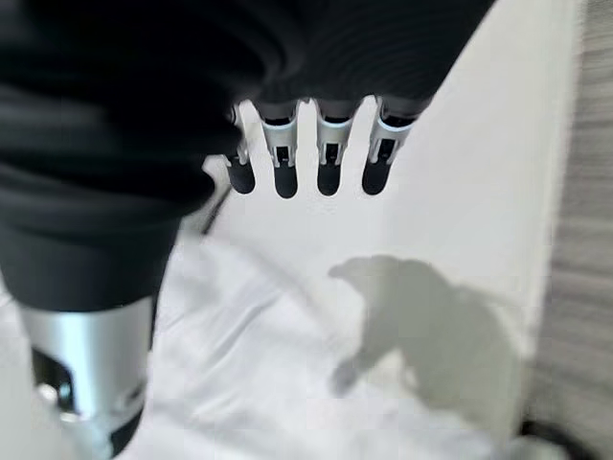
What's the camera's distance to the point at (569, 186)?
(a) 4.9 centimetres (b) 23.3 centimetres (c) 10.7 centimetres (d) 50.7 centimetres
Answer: b
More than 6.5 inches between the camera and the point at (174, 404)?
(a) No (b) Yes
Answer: b
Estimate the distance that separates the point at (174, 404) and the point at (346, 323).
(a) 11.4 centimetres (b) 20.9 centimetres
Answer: b
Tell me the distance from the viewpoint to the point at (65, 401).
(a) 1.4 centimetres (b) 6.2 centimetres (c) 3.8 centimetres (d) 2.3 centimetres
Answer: b
